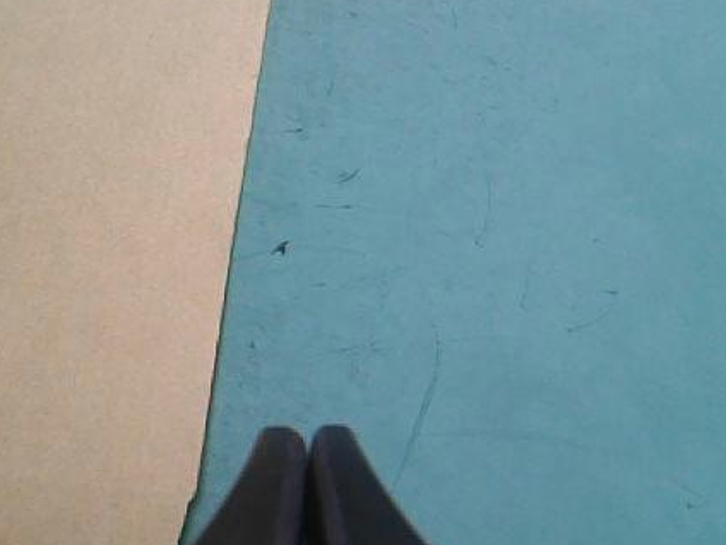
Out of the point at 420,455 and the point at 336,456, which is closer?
the point at 336,456

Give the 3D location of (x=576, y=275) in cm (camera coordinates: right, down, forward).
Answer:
(6.5, 0.1, 26.8)

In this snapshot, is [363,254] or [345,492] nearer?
[345,492]

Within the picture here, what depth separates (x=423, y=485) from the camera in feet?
0.776

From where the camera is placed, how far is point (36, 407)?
0.226m

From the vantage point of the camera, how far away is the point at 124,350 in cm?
23.6

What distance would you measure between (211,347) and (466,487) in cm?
8.1

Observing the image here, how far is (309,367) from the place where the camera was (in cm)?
24.4

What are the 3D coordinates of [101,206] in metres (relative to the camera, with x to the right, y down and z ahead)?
(-0.079, -0.020, 0.251)

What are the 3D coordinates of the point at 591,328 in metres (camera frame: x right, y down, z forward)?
(0.068, 0.017, 0.262)

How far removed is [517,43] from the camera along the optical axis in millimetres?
297

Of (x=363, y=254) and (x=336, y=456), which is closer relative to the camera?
(x=336, y=456)

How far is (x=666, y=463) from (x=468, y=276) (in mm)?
76

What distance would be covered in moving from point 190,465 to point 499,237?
0.117m

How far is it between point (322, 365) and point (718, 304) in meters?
0.124

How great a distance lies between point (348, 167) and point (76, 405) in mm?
111

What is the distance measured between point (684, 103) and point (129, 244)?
190 mm

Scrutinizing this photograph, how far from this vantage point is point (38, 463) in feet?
0.725

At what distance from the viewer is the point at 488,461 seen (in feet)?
0.794

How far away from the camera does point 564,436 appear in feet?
0.814

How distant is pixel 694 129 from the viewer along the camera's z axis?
11.56 inches
